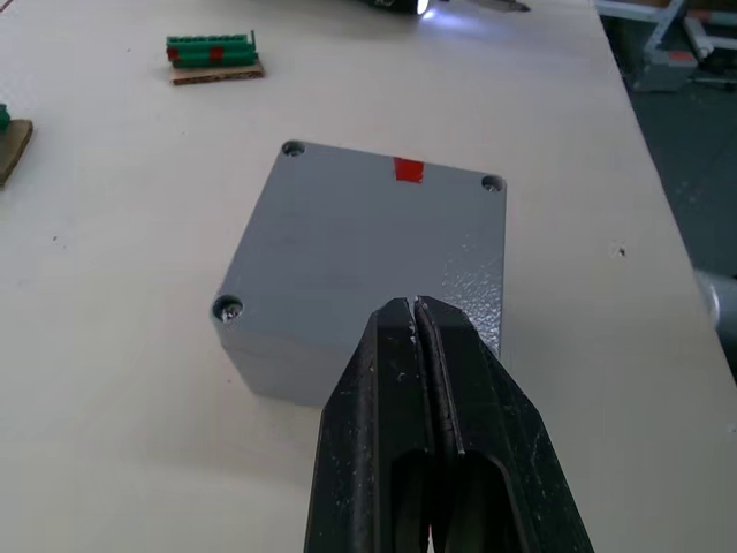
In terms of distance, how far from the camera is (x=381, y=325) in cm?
7.6

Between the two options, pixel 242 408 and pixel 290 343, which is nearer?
pixel 290 343

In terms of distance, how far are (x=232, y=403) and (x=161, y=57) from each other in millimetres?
216

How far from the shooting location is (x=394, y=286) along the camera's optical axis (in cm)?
12.5

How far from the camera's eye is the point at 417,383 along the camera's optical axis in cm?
6.5

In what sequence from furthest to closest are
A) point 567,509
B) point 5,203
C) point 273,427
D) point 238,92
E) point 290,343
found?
point 238,92, point 5,203, point 273,427, point 290,343, point 567,509

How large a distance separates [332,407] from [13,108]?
263 millimetres

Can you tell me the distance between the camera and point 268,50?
27.6 cm

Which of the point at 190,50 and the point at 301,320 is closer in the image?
the point at 301,320

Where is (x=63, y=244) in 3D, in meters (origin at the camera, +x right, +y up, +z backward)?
(-0.129, 0.013, -0.188)

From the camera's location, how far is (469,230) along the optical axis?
0.139 meters

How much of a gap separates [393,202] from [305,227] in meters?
0.029

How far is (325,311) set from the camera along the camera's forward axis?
0.390 ft

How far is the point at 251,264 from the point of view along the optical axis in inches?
4.90

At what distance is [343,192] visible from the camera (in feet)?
0.466

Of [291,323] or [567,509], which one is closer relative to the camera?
[567,509]

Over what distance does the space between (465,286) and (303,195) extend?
5.7 centimetres

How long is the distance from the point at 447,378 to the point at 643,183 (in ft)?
0.782

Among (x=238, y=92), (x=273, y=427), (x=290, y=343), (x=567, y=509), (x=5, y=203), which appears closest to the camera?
(x=567, y=509)

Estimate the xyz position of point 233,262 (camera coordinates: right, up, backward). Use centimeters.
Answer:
(-3.8, 0.3, -12.5)

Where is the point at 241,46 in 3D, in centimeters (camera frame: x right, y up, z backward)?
(-7.1, 12.5, -24.7)

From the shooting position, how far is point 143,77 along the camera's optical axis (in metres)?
0.251
